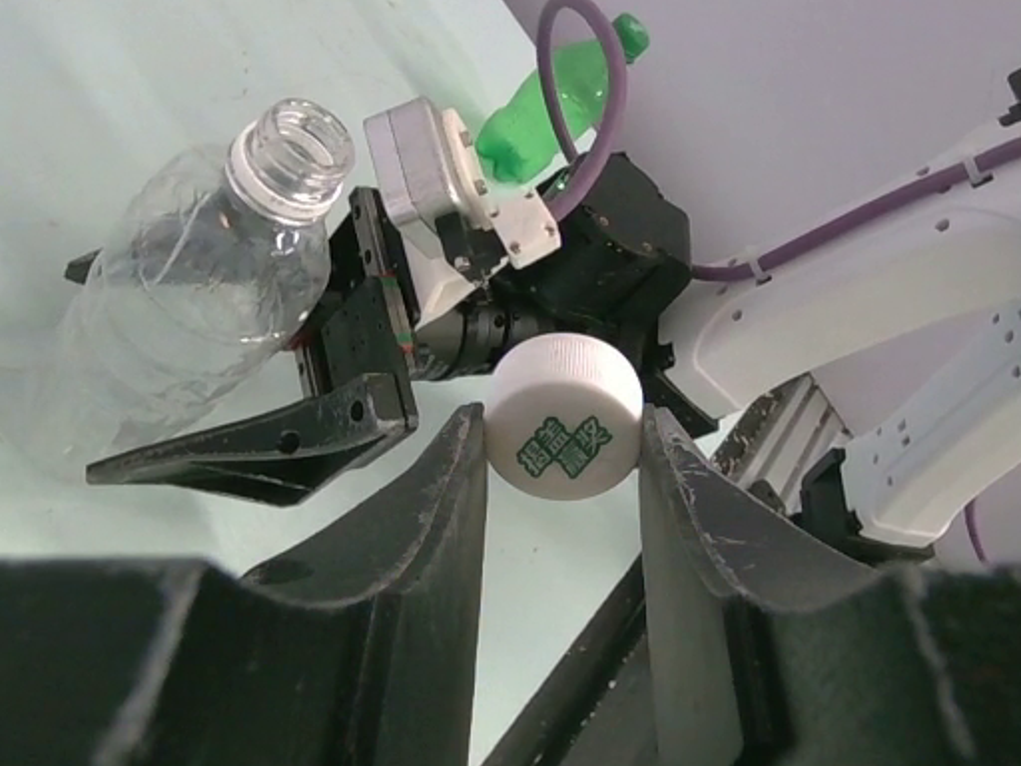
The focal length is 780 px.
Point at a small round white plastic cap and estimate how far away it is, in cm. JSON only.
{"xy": [563, 399], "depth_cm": 13.1}
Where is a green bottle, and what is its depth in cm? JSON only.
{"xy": [515, 144], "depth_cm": 60.9}
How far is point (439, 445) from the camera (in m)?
0.123
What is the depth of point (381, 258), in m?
0.296
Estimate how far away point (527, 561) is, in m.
0.466
